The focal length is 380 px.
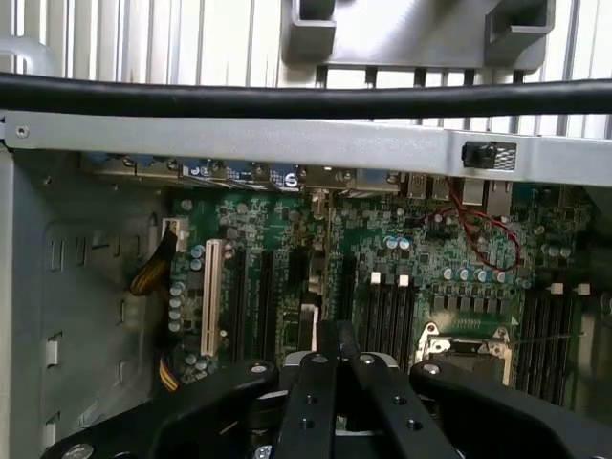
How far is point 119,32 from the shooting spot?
0.965 feet

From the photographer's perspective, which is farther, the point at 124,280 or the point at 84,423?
the point at 124,280

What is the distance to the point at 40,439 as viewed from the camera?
0.164 meters

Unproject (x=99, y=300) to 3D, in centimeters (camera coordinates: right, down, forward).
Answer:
(-11.3, 3.7, 20.5)

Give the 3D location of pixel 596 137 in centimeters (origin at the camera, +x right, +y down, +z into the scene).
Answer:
(23.9, -7.9, 30.5)

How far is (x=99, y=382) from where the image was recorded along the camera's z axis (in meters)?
0.211

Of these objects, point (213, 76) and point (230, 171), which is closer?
point (230, 171)

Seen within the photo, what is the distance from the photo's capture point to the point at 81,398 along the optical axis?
0.633 ft

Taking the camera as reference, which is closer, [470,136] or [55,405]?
[470,136]

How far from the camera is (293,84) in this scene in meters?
0.299

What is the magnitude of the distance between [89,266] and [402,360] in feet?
0.738

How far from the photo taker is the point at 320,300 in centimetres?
28.6

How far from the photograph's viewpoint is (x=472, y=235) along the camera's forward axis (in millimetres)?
287

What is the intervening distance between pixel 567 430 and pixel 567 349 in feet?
0.885

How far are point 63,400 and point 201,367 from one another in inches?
4.59

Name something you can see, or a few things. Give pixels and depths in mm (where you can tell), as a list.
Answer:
- black cable (306, 97)
- CPU socket (469, 352): 290 mm
- case wall (239, 142): 132 mm

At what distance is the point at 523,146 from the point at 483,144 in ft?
0.049

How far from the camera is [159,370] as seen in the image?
0.881 ft
